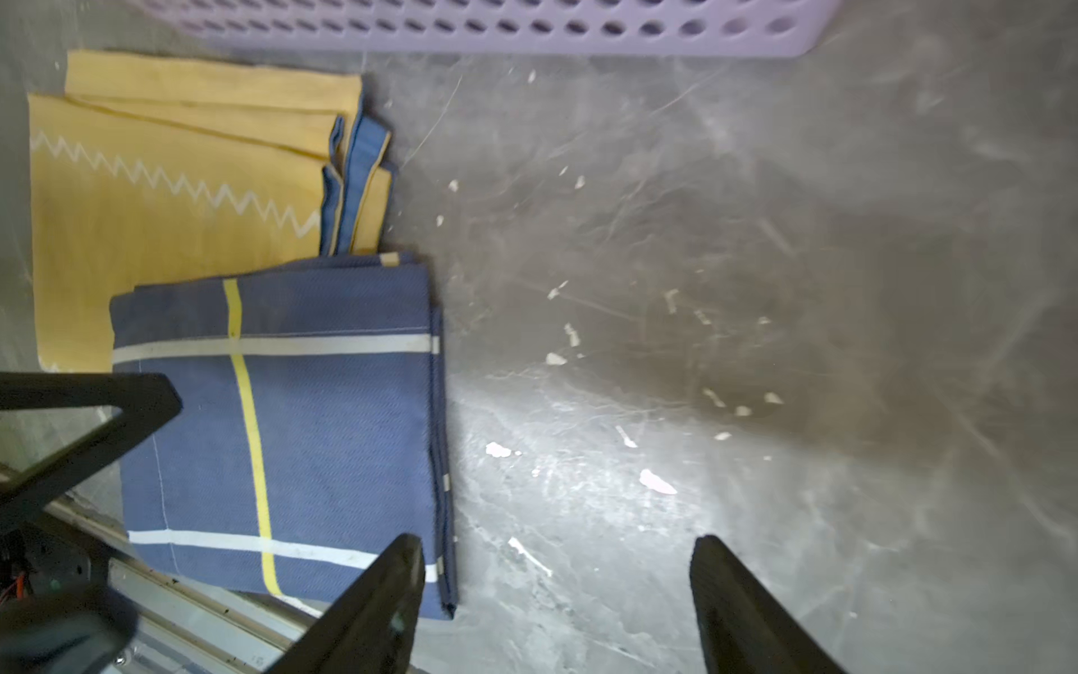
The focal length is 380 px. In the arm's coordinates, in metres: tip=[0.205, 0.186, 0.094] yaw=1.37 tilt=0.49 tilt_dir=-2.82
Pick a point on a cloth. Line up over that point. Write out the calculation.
Cloth: pixel (297, 467)
Going straight down, the gripper lands at: (596, 444)
Error right in the picture ≈ -0.160 m
Error up in the picture ≈ -0.019 m
Picture right, in the arm's axes = (cos(yaw), sin(yaw)) = (cos(1.37), sin(1.37)) = (0.199, 0.980)
Picture up, in the arm's axes = (-sin(yaw), cos(yaw)) = (-0.980, 0.199)
Move = error right × picture right + error up × picture up = -0.160 × (0.199, 0.980) + (-0.019) × (-0.980, 0.199) = (-0.013, -0.161) m
Goal = tip + move = (0.205, 0.186) + (-0.013, -0.161) = (0.192, 0.025) m
Length of the move = √((-0.013)² + (-0.161)²) = 0.162 m
Lined up already (within 0.02 m)? 0.162 ≥ 0.02, so no
